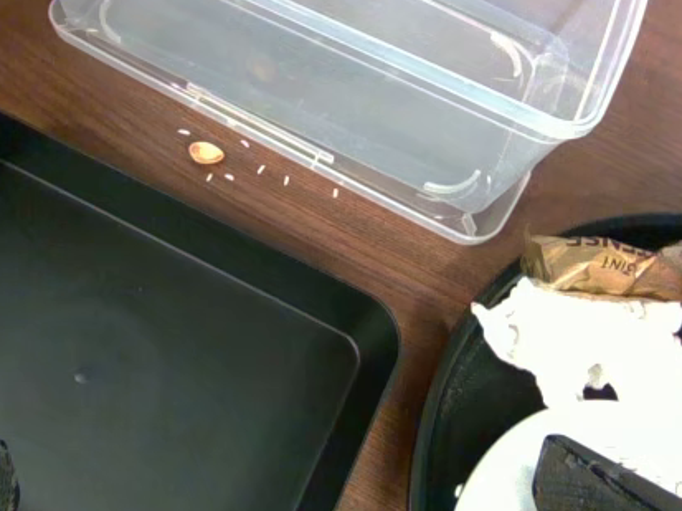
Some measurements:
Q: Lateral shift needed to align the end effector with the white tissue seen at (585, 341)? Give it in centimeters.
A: Something like 15.8 cm to the right.
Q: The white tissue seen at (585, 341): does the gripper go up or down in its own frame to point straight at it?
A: For pointing at the white tissue seen at (585, 341), the required vertical shift in the gripper's own frame is down.
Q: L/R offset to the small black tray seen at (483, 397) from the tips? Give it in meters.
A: Approximately 0.107 m to the right.
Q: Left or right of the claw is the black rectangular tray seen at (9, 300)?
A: I'm going with left.
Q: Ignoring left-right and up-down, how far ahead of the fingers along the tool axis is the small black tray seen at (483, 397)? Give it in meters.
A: 0.156 m or so.
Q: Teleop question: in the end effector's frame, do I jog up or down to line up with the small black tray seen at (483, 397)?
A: In the end effector's frame, pointing straight at the small black tray seen at (483, 397) requires the gripper to move down.
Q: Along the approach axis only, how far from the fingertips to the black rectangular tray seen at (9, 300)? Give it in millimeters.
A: About 176 mm along the axis.
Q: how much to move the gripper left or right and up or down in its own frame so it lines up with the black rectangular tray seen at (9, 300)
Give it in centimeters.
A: Shift 14.3 cm to the left and 6.2 cm down.
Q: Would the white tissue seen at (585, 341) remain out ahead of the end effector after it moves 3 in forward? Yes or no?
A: yes
